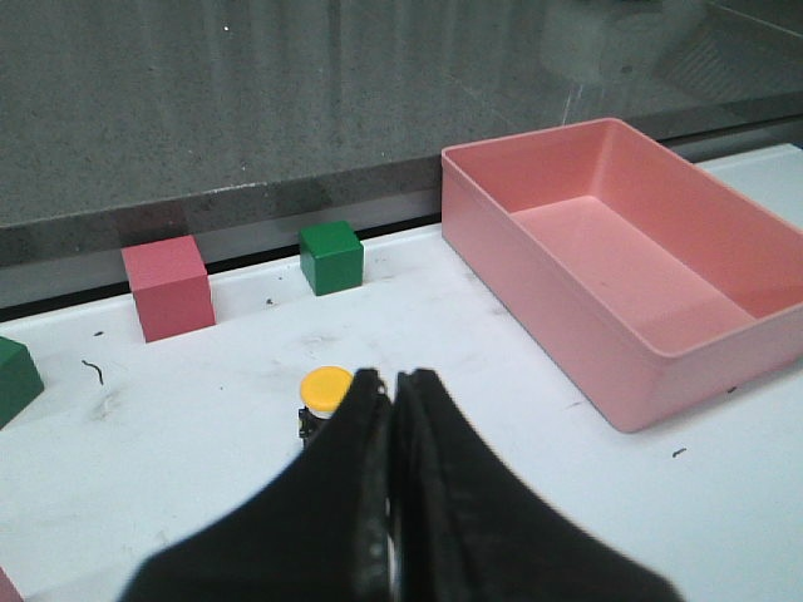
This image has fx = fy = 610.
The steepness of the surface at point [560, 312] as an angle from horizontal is 87 deg.
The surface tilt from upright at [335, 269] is 1 deg.
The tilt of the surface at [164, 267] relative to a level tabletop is 1 deg.
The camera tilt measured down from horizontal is 41 deg.
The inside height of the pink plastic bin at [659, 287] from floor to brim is 3.8in.
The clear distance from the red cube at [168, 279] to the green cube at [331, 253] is 3.5in.
